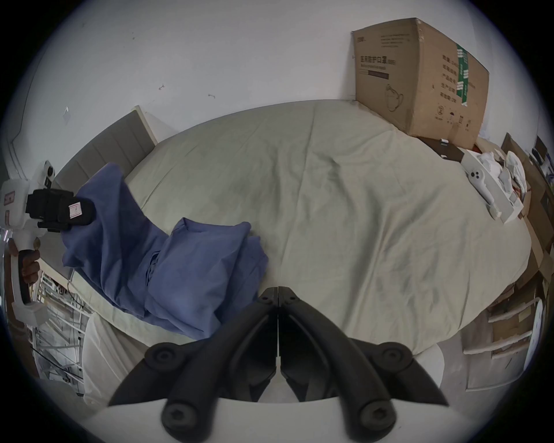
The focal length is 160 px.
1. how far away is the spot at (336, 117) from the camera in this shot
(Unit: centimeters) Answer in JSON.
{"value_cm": 56.1}
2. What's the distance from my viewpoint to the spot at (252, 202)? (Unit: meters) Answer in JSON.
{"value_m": 0.315}
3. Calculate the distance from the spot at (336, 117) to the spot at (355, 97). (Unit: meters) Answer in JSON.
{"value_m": 0.522}
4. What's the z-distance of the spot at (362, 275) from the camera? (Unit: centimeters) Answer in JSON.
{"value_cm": 19.4}
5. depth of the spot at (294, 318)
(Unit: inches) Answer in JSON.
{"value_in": 2.8}
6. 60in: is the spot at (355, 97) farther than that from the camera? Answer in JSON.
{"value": false}
